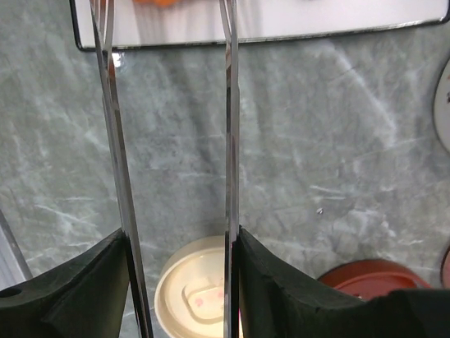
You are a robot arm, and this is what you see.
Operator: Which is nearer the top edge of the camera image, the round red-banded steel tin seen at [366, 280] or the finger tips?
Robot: the finger tips
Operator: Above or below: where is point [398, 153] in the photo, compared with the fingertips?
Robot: above
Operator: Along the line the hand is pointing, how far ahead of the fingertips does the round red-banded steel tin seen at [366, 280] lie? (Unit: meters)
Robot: 0.035 m
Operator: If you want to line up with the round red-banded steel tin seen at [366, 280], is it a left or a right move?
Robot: right
